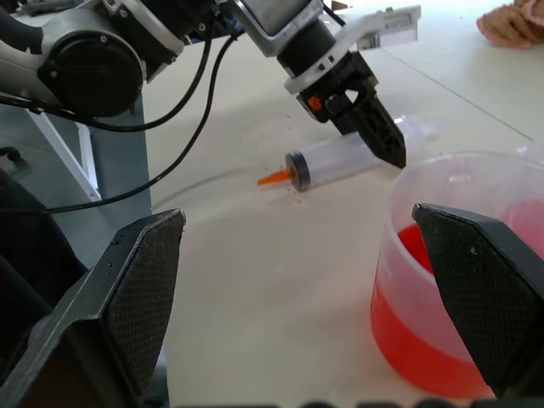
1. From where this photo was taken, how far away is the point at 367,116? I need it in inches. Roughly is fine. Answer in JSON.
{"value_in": 11}
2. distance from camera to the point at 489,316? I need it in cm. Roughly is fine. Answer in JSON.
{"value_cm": 7}
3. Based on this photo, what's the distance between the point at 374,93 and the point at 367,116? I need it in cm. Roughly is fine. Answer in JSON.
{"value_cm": 2}
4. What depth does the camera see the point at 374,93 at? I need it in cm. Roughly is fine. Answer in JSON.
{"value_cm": 27}
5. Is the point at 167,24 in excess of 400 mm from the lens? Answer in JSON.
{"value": false}
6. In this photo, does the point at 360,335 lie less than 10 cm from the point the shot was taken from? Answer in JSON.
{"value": false}
